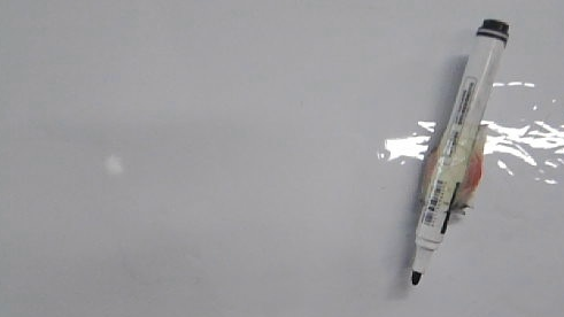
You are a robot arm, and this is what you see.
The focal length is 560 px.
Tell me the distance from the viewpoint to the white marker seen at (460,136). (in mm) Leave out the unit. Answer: 278
